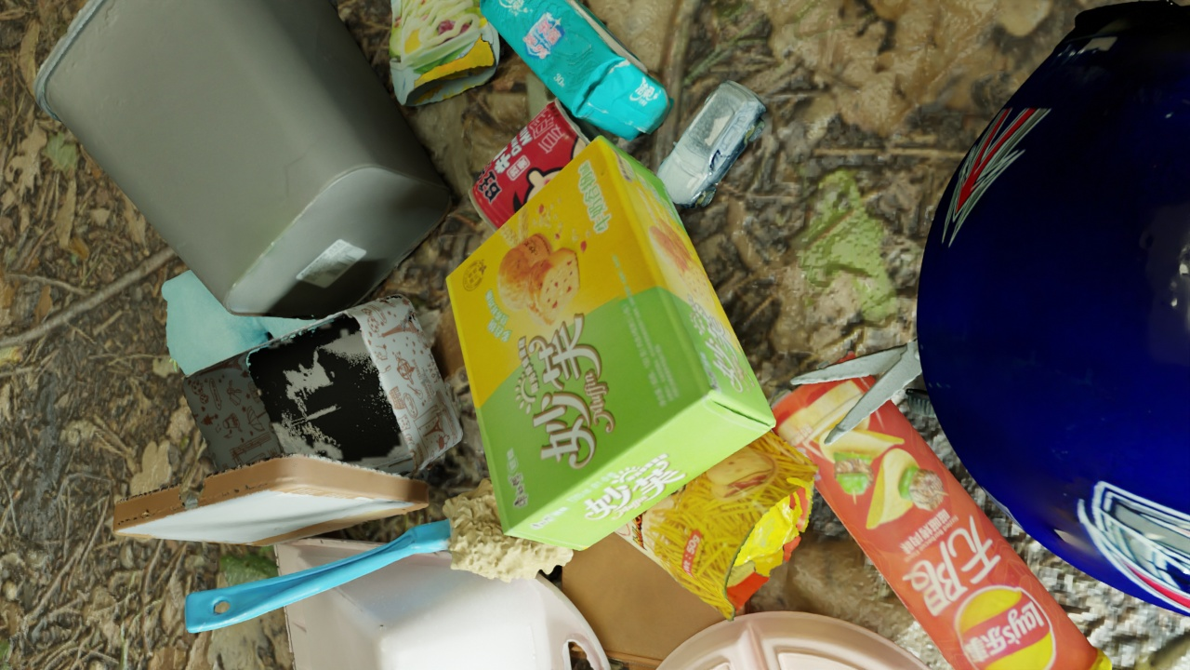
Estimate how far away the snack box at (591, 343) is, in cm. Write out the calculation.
Opposite edges: (518, 212), (656, 505)
Actual span across the line of sight ≈ 20.2 cm
Span in the image = sqrt((656 - 518)^2 + (505 - 212)^2) = 324 px
Focal length ≈ 850 px
Depth = focal length * actual span / span in the image = 850 * 20.2 / 324 = 53.0 cm
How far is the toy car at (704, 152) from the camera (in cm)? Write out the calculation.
Opposite edges: (752, 91), (673, 203)
Actual span across the line of sight ≈ 9.2 cm
Span in the image = sqrt((752 - 673)^2 + (203 - 91)^2) = 137 px
Depth = focal length * actual span / span in the image = 850 * 9.2 / 137 = 57.1 cm
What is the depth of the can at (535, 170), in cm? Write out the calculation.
Opposite edges: (476, 211), (572, 119)
Actual span across the line of sight ≈ 9.4 cm
Span in the image = sqrt((572 - 476)^2 + (211 - 119)^2) = 133 px
Depth = focal length * actual span / span in the image = 850 * 9.4 / 133 = 60.1 cm
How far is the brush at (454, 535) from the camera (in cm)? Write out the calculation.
Opposite edges: (183, 613), (572, 549)
Actual span across the line of sight ≈ 25.6 cm
Span in the image = sqrt((572 - 183)^2 + (613 - 549)^2) = 394 px
Depth = focal length * actual span / span in the image = 850 * 25.6 / 394 = 55.2 cm
